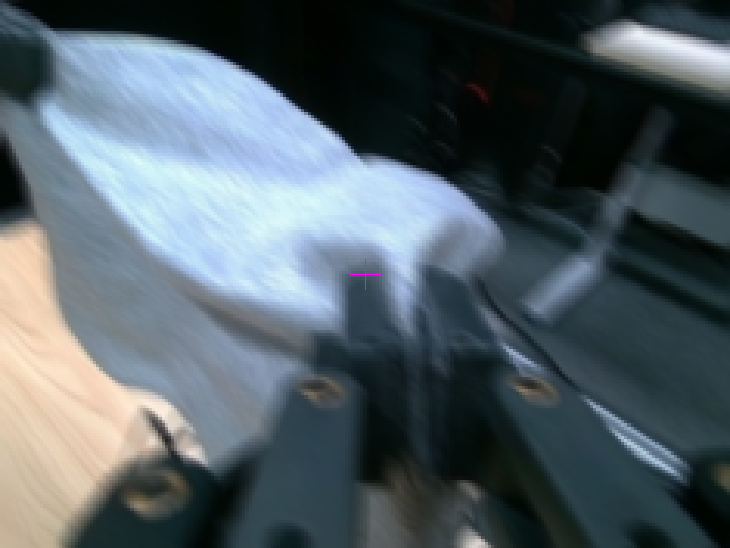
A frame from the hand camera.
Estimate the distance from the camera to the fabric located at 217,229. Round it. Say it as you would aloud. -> Sixteen centimetres
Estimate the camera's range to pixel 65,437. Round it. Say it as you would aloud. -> Thirty-six centimetres
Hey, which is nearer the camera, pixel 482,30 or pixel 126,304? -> Pixel 126,304
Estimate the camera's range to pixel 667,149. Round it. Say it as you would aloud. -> One hundred forty-three centimetres
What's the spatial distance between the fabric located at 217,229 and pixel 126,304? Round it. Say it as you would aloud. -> Five centimetres
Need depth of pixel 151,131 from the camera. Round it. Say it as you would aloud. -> Eighteen centimetres
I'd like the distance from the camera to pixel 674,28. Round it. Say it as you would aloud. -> One hundred five centimetres
